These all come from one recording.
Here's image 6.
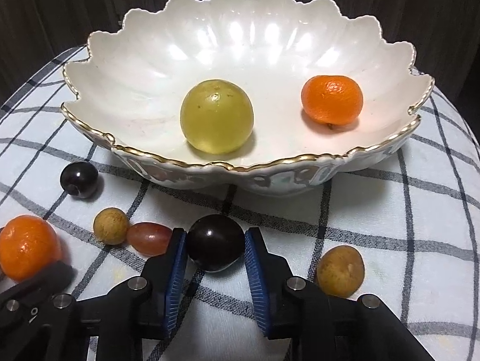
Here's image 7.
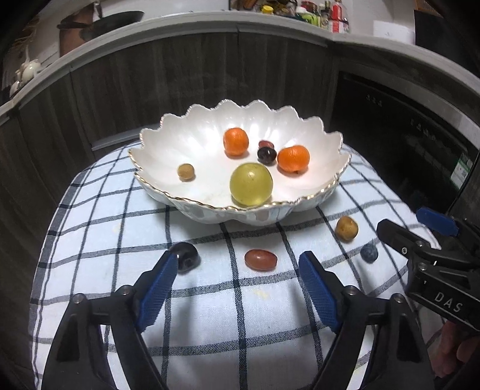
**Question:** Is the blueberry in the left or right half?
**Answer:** Right

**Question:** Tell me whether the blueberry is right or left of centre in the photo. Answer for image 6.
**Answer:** Left

